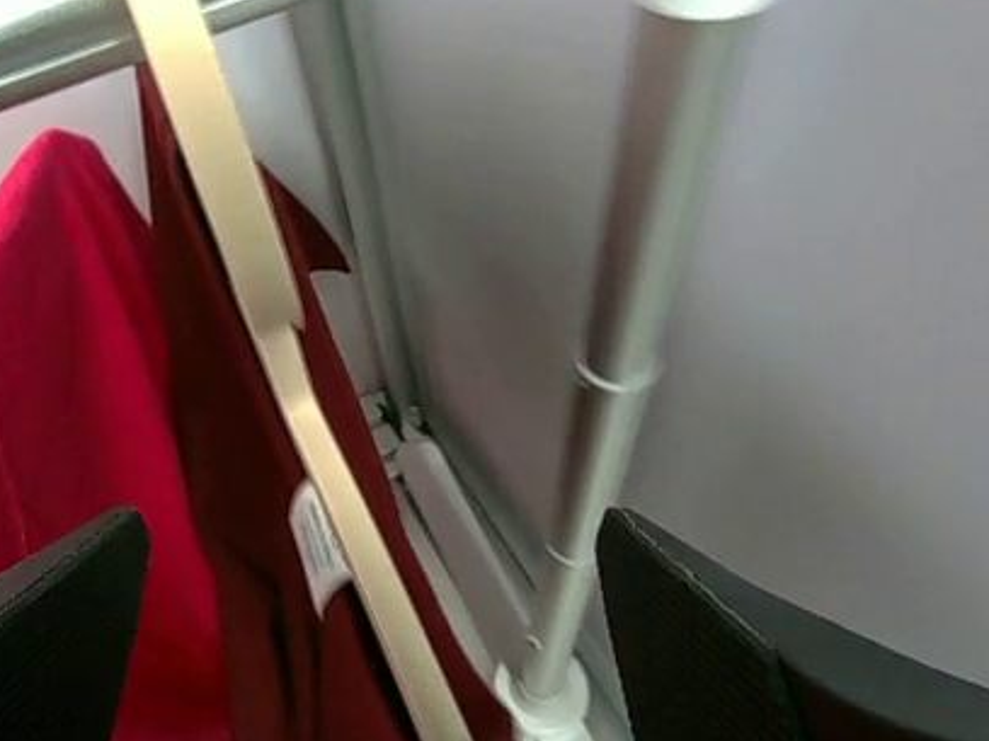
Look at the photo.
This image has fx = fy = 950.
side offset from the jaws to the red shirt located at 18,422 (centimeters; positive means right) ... -10.3
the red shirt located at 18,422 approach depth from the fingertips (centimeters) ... 8.5
